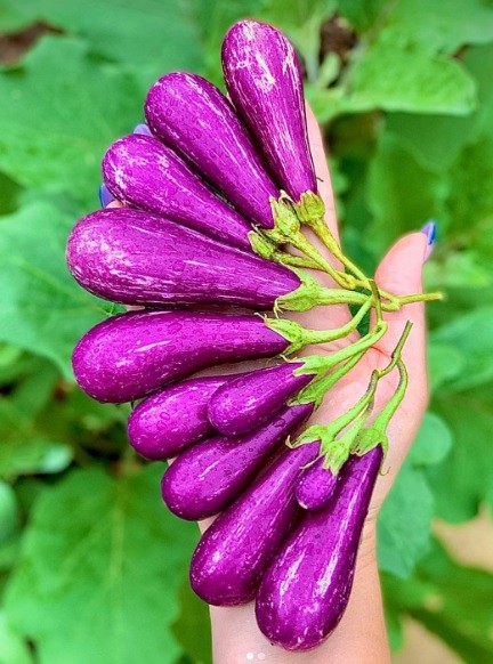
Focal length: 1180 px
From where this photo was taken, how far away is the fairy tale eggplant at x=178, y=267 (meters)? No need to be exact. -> 0.42 meters
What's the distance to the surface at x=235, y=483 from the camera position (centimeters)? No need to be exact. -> 43 centimeters
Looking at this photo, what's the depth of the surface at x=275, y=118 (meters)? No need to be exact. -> 0.44 meters
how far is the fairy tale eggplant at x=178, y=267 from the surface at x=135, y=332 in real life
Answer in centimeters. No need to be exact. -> 3 centimeters
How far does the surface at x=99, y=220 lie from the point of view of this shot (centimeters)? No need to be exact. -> 41 centimeters
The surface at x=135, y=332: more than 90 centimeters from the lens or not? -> no
